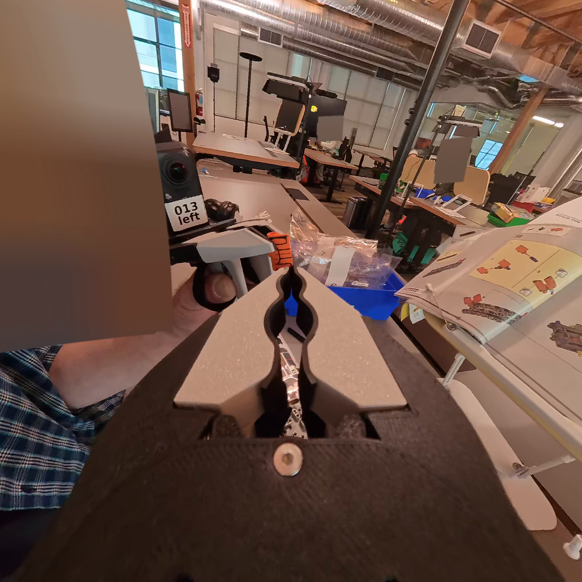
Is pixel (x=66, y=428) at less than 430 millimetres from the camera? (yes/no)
yes

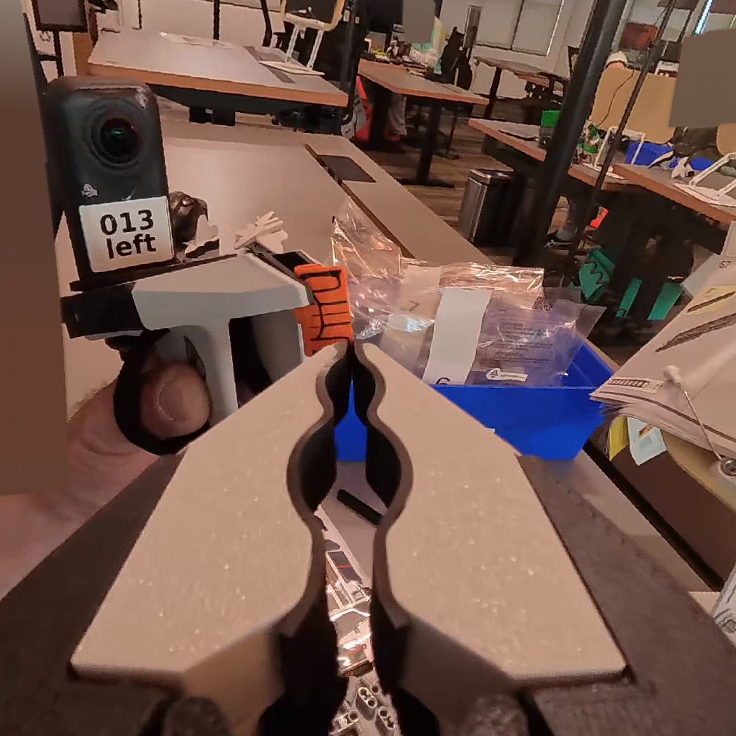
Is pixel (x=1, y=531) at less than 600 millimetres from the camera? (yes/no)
yes

